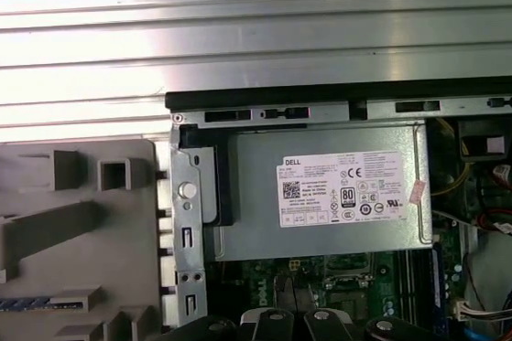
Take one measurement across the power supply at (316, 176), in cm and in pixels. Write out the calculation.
Physical span: about 7.8 cm
Edges: (313, 125), (321, 254)
Span in pixels = sqrt((321 - 313)^2 + (254 - 125)^2) = 129 px
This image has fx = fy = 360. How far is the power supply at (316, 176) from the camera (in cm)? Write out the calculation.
Depth = focal length * physical span / span in pixels = 360 * 7.8 / 129 = 21.8 cm
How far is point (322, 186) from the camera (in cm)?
22.1
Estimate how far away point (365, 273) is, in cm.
35.8
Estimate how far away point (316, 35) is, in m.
0.38
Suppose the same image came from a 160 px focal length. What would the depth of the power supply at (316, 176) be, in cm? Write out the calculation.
Depth = focal length * physical span / span in pixels = 160 * 7.8 / 129 = 9.7 cm
